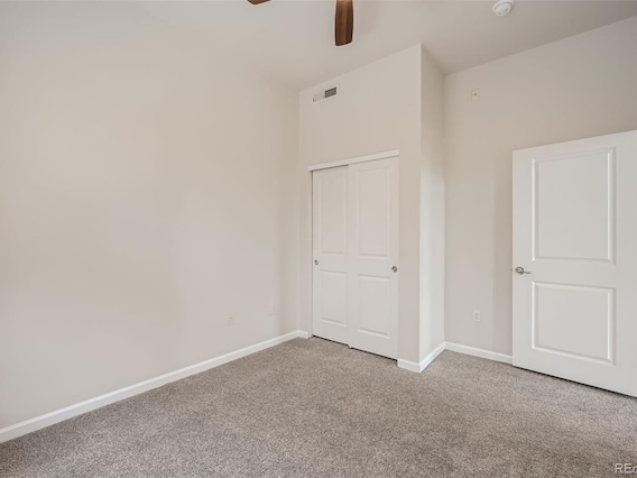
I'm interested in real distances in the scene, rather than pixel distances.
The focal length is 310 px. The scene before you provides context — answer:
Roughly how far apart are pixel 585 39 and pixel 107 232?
414cm

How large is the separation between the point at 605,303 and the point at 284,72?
12.0 feet

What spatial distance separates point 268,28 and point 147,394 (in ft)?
10.3

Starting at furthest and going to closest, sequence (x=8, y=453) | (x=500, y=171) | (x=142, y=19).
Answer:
1. (x=500, y=171)
2. (x=142, y=19)
3. (x=8, y=453)

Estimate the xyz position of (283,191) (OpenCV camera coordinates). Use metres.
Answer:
(-0.41, -0.56, 3.67)

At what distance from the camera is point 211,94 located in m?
2.96

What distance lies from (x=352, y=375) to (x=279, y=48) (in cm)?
308

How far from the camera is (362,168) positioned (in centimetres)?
328

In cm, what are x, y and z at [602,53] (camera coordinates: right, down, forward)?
(234, -153, 249)

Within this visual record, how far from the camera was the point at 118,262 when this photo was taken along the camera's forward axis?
2404mm

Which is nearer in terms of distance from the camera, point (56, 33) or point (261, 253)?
point (56, 33)

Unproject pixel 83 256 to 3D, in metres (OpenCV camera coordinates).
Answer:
(-1.64, 0.12, 2.24)

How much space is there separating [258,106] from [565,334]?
11.9 feet

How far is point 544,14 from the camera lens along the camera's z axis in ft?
7.76

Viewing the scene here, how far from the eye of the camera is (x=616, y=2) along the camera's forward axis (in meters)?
2.22

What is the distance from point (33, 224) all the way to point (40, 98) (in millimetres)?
816

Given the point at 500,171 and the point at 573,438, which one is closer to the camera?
the point at 573,438

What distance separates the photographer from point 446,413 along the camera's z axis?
84.1 inches

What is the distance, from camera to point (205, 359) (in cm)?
295

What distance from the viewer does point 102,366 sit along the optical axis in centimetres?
233

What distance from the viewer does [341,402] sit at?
2.31m

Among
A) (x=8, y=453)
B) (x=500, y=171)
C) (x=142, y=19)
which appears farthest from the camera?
(x=500, y=171)
